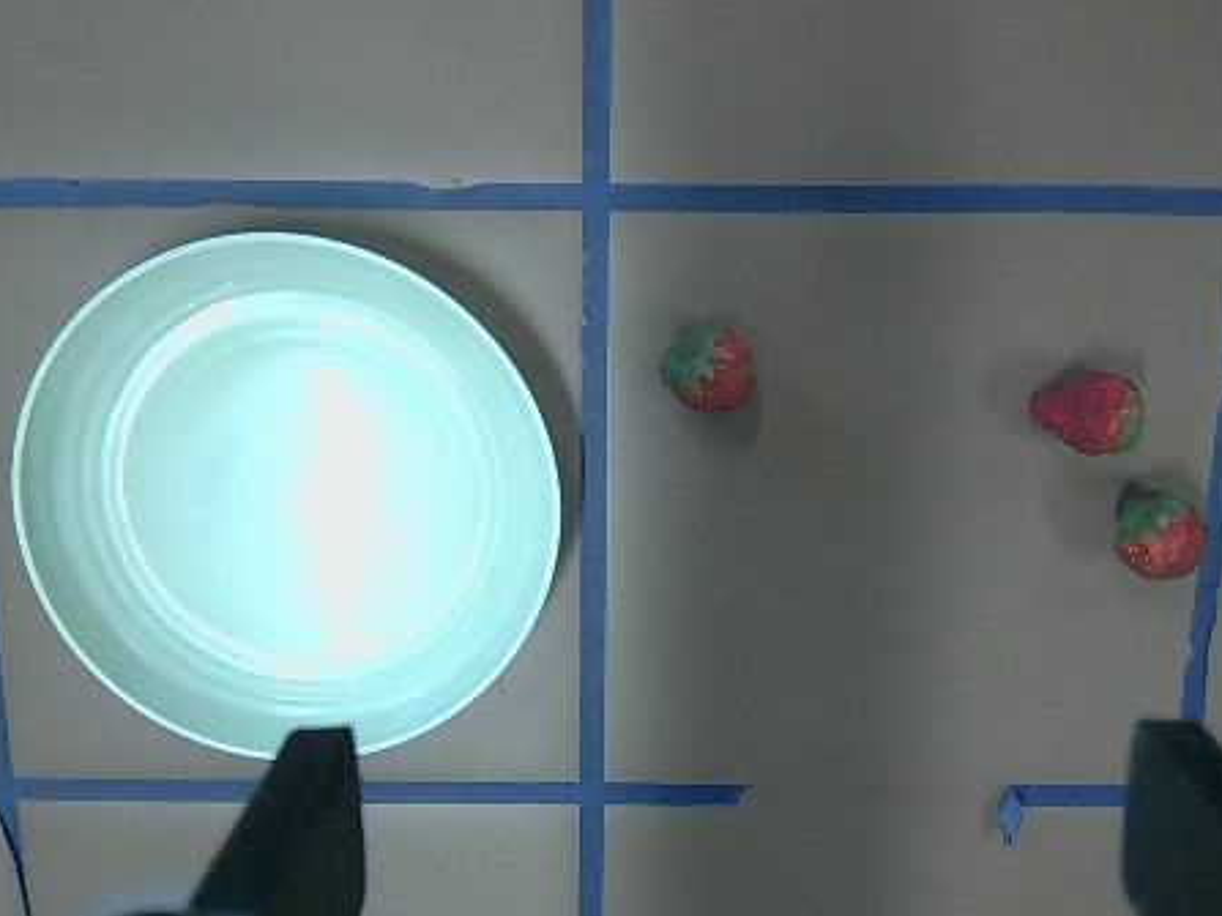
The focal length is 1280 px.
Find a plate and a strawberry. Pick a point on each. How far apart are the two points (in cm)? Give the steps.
Plate: pixel (288, 482), depth ~ 47.6 cm
Strawberry: pixel (709, 362), depth ~ 44.2 cm
Difference across the image ~ 16.1 cm
Depth difference = 47.6 - 44.2 = 3.4 cm
Total distance = sqrt(difference across the image**2 + depth difference**2) = sqrt(16.1**2 + 3.4**2) = 16.5 cm
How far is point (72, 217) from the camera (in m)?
0.46
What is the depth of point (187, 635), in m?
0.49
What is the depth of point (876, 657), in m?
0.50
